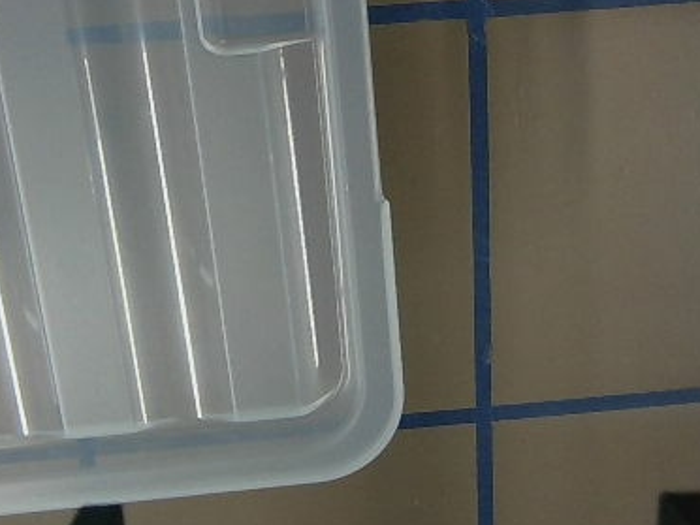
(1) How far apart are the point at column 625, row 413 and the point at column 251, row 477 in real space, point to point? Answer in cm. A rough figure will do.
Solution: 30
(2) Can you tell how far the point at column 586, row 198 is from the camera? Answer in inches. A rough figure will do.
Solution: 20
